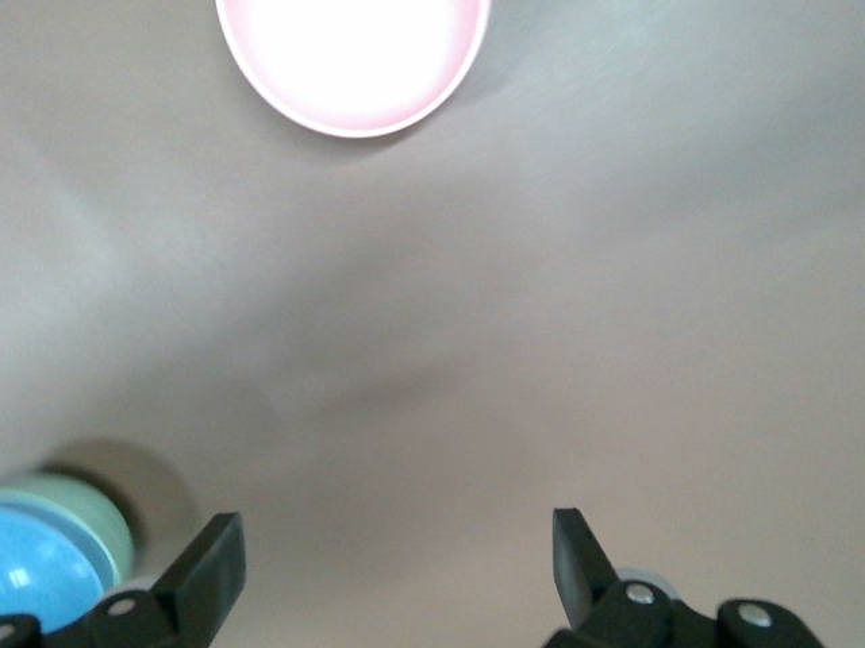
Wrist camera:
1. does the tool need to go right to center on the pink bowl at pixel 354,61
No.
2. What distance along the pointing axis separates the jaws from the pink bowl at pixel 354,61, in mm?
Roughly 167mm.
